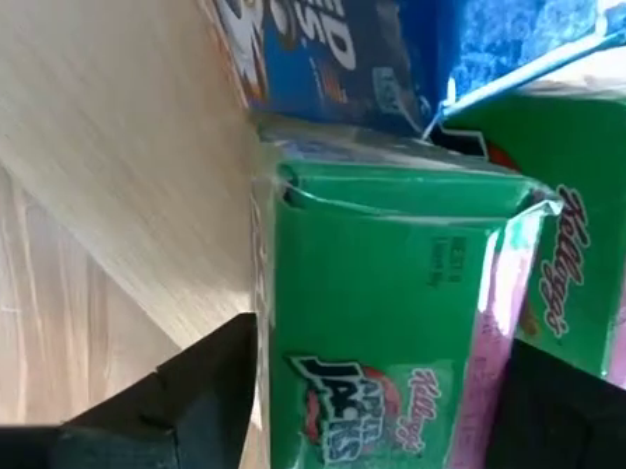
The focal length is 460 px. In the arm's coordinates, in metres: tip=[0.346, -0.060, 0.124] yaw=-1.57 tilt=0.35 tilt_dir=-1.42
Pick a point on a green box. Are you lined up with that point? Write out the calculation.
Green box: pixel (374, 366)
Spot straight below the gripper: (357, 331)
Offset right in the picture ≈ -0.013 m, ignoring height (the point only appears right of the landing spot because of the viewpoint)
Offset up in the picture ≈ 0.013 m, ignoring height (the point only appears below the landing spot because of the viewpoint)
Picture right, in the arm's axes = (cos(yaw), sin(yaw)) = (cos(-1.57), sin(-1.57)) = (0.001, -1.000)
Picture up, in the arm's axes = (-sin(yaw), cos(yaw)) = (1.000, 0.001)
Move = offset right × picture right + offset up × picture up = -0.013 × (0.001, -1.000) + 0.013 × (1.000, 0.001) = (0.013, 0.013) m
Target = tip + move = (0.346, -0.060) + (0.013, 0.013) = (0.359, -0.047) m
Distance to move = √(0.013² + 0.013²) = 0.018 m
Lined up (within 0.02 m)? 0.018 < 0.02, so yes
